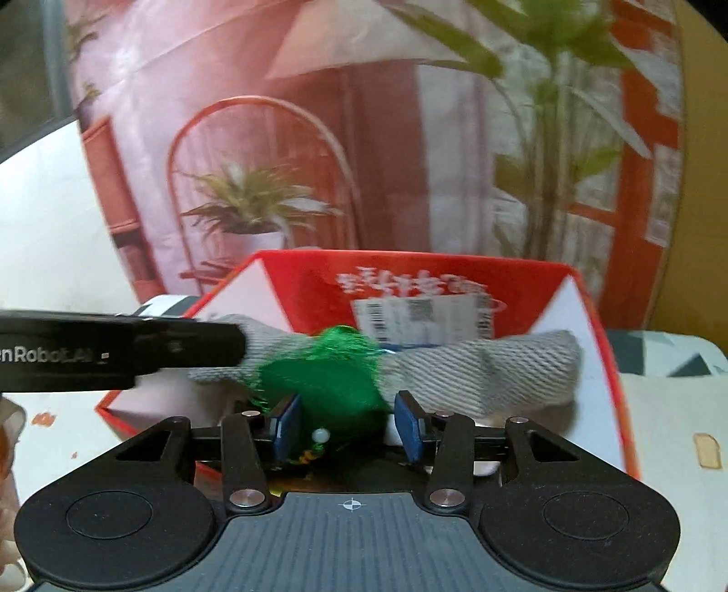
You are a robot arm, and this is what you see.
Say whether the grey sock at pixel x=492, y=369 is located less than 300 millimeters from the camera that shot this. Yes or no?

yes

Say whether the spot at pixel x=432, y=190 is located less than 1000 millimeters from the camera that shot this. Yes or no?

yes

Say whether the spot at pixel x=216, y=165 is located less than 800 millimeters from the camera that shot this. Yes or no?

yes

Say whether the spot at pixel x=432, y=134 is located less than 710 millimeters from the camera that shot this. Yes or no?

yes

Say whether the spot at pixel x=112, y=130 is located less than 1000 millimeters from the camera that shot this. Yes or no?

yes

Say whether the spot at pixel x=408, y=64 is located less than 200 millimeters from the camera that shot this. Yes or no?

no

